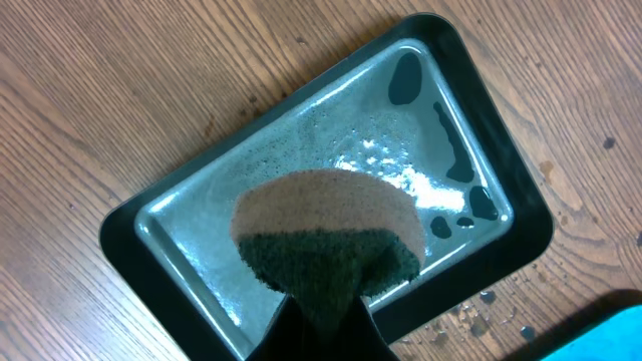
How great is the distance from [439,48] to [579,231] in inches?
7.57

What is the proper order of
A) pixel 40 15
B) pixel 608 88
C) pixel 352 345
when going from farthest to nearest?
pixel 608 88, pixel 40 15, pixel 352 345

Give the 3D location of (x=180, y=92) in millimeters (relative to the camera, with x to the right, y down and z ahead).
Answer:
(-104, -65, 237)

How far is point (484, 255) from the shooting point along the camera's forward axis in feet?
0.83

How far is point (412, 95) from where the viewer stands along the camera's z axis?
0.24m

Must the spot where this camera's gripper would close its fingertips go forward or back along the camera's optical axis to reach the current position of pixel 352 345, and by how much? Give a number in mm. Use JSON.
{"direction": "back", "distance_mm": 36}

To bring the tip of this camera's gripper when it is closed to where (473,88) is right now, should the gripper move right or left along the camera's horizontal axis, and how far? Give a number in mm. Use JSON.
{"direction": "right", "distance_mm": 100}

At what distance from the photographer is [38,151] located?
24.1 centimetres

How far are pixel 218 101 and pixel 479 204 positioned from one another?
214 mm

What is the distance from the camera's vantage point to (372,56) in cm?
22.8

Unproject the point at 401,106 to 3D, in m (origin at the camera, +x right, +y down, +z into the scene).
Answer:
(0.058, -0.055, 0.238)

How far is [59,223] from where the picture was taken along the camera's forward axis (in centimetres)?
25.0

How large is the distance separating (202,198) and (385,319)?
0.555 ft

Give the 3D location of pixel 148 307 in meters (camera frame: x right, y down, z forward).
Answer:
(-0.118, 0.086, 0.220)

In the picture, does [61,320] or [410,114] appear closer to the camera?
[410,114]

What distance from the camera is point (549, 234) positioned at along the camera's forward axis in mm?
220

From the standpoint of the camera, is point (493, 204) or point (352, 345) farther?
point (493, 204)

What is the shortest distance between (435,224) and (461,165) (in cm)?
4.9

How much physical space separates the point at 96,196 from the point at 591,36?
392mm

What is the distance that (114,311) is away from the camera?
0.26 metres

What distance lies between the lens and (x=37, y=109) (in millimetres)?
236

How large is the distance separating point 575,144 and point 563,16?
9.7 centimetres

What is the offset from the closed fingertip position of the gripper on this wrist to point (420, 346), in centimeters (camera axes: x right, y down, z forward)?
(8.6, 10.9, 18.5)

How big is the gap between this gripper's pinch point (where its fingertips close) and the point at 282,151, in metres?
0.16

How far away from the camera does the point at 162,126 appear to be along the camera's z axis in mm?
241

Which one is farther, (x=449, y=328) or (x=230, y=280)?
(x=449, y=328)

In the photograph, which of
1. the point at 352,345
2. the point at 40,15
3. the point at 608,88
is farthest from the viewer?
the point at 608,88
